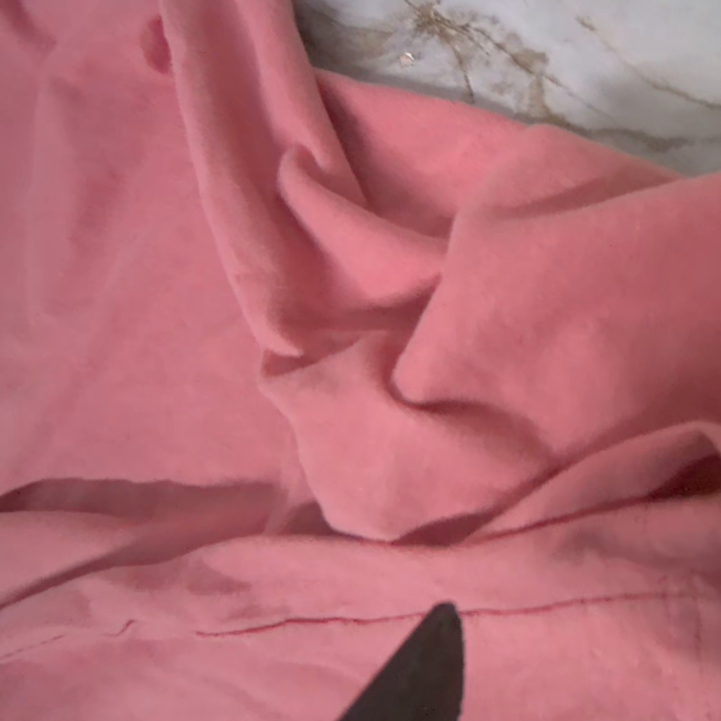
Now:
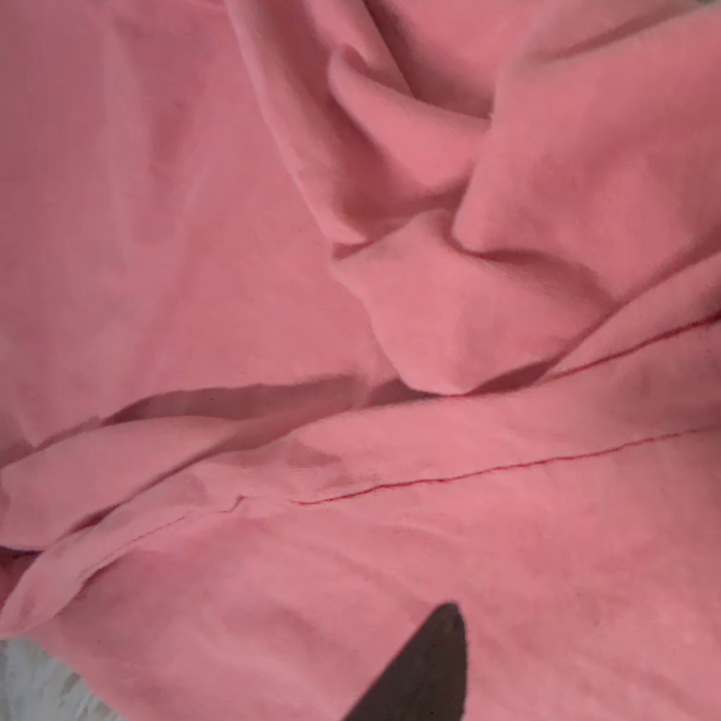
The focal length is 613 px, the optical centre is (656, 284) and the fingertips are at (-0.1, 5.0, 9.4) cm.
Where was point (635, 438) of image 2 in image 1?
[566, 599]
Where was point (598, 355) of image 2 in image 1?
[534, 519]
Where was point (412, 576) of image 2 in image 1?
[316, 720]
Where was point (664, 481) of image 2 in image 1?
[593, 645]
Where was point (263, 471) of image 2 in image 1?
[158, 596]
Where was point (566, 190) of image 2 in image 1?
[514, 346]
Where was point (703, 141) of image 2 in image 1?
[652, 312]
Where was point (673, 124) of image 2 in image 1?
[623, 293]
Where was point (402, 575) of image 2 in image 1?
[305, 717]
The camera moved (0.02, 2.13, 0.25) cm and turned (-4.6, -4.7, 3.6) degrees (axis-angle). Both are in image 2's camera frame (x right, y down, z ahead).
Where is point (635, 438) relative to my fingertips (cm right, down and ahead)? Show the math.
In image 1: (566, 599)
Lens distortion: small, but non-square pixels can throw off triangulation
Estimated depth: about 13.8 cm
Right of the camera: about -0.5 cm
Down from the camera: about 3.3 cm
From the fingertips = (right, down, depth) - fingertips = (-0.5, 3.3, 13.8) - (-0.1, 5.0, 9.4) = (-0.4, -1.7, 4.4) cm
Between the fingers? no
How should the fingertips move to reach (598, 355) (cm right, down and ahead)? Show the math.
In image 1: (534, 519)
Lens distortion: small, but non-square pixels can throw off triangulation
Estimated depth: about 13.2 cm
Right of the camera = (x - centre x) * depth / focal length = (598 - 656) * 13.2 / 613 = -1.2 cm
Down from the camera = (y - centre y) * depth / focal length = (355 - 284) * 13.2 / 613 = 1.5 cm
From the fingertips = (right, down, depth) - fingertips = (-1.2, 1.5, 13.2) - (-0.1, 5.0, 9.4) = (-1.1, -3.5, 3.8) cm
Between the fingers? no
